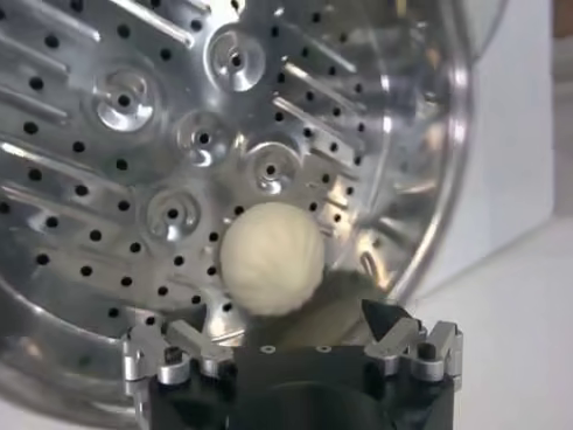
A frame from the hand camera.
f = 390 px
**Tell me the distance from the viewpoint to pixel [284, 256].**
~0.240 meters

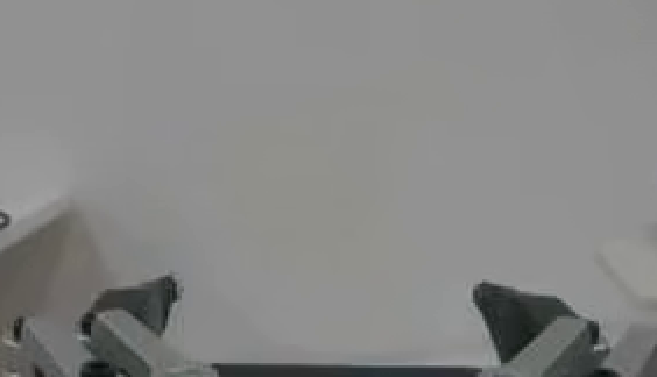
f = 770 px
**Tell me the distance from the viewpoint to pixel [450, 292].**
~0.741 meters

